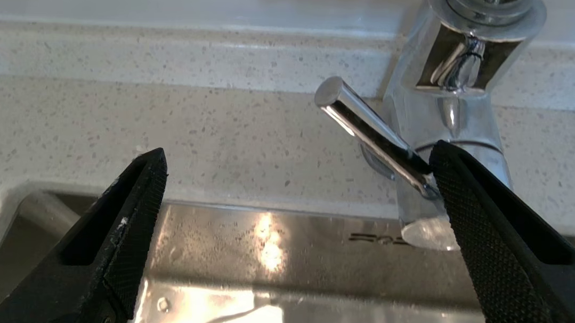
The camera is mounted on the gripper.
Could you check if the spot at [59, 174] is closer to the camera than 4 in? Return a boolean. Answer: false
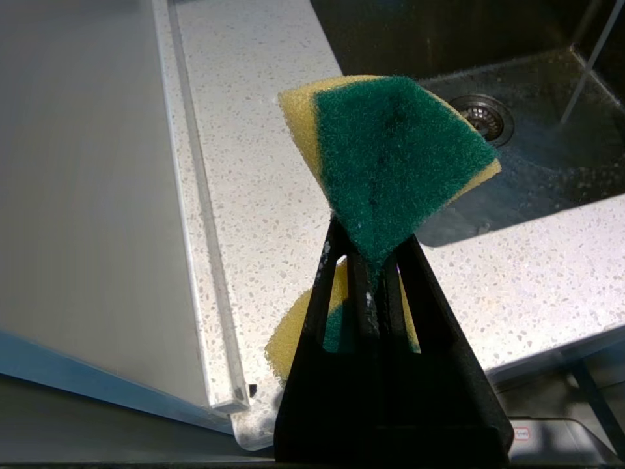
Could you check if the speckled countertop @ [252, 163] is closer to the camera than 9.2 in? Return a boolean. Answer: false
